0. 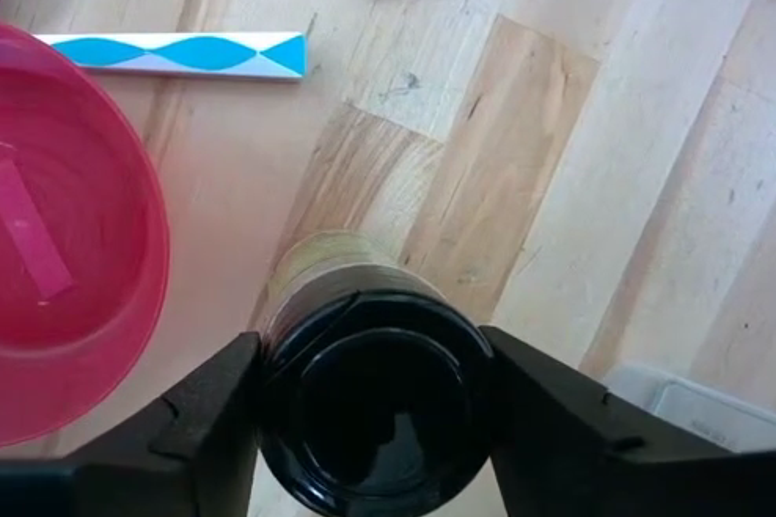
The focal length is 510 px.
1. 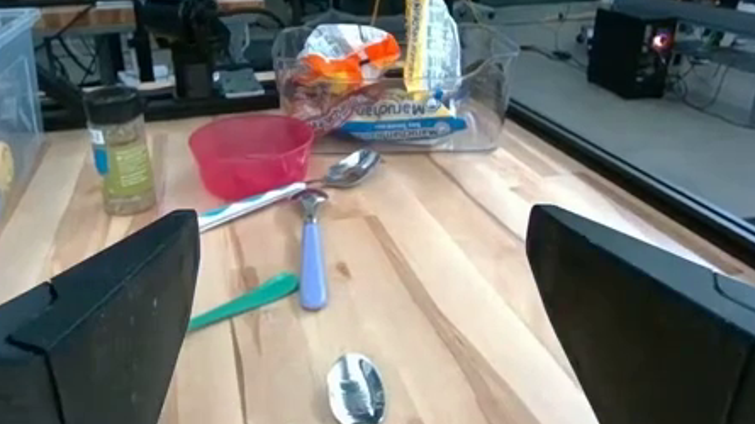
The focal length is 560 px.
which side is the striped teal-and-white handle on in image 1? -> left
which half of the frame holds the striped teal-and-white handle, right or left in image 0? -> left
